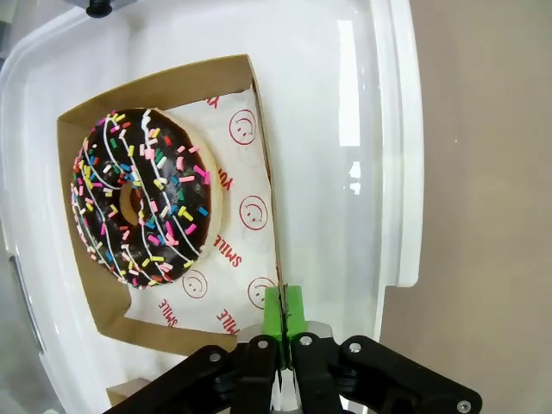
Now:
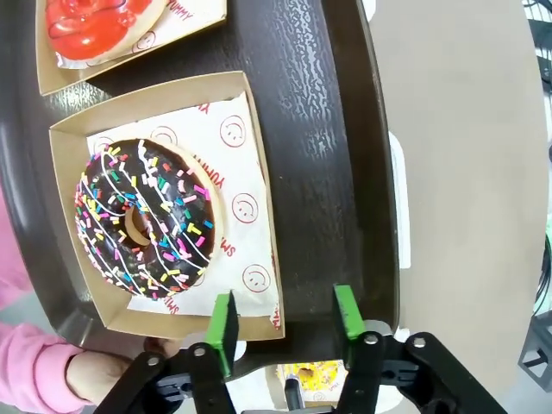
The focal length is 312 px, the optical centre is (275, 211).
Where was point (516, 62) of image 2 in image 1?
out of view
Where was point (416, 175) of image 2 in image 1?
[441, 71]
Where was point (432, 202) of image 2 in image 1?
[477, 140]
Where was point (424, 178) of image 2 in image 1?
[460, 81]
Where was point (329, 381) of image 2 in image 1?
out of view
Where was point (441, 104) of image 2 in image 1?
out of view
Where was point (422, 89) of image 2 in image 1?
out of view
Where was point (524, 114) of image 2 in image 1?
out of view
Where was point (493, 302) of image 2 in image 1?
out of view
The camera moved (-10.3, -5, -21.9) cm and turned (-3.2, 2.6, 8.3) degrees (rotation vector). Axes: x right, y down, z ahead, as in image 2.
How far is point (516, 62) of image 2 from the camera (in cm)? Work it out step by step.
Same point in image 1: out of view, so can't triangulate
Depth ≈ 29.8 cm
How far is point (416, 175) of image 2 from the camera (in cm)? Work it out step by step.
Same point in image 1: (441, 71)
Lens distortion: too large to triangulate
Depth ≈ 35.8 cm
